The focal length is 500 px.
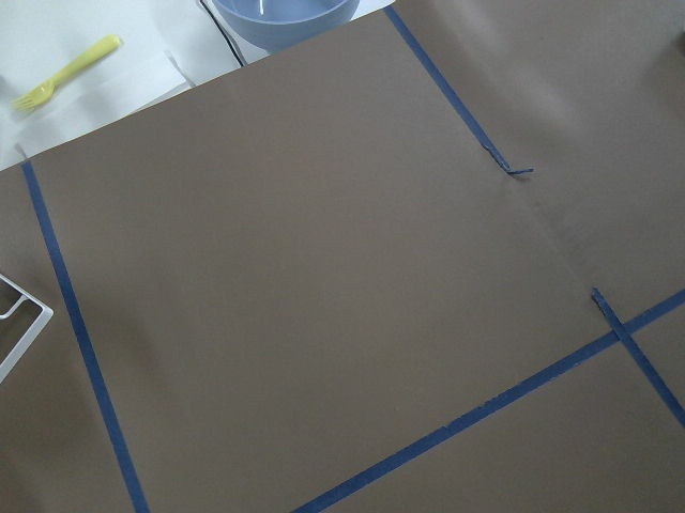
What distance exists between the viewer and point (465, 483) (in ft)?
1.23

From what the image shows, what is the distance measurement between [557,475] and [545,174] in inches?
10.11

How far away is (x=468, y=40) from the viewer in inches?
20.24

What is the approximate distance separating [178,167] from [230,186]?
0.06m

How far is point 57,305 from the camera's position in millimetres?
430

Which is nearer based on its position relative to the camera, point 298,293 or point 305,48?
point 298,293

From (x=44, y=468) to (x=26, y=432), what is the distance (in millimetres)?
34

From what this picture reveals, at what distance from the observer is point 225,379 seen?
1.327ft

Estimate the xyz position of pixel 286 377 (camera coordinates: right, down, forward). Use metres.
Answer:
(-0.046, 0.096, 0.404)

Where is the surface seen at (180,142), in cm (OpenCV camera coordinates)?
(-15.7, -11.3, 48.2)

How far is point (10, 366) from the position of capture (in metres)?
0.41

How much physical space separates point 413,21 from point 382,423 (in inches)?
15.92

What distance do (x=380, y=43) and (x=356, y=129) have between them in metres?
0.11

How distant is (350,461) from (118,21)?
624mm

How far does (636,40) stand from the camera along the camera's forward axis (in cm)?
50.8

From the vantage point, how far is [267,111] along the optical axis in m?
0.49

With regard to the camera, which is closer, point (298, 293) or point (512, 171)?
point (298, 293)

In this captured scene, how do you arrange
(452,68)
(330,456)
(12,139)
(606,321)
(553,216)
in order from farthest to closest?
(12,139), (452,68), (553,216), (606,321), (330,456)

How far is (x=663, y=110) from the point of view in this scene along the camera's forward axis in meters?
0.48

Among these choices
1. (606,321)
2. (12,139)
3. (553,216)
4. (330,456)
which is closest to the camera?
(330,456)

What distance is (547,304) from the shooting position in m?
0.42

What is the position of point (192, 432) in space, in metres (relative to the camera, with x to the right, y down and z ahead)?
(-0.119, 0.136, 0.391)
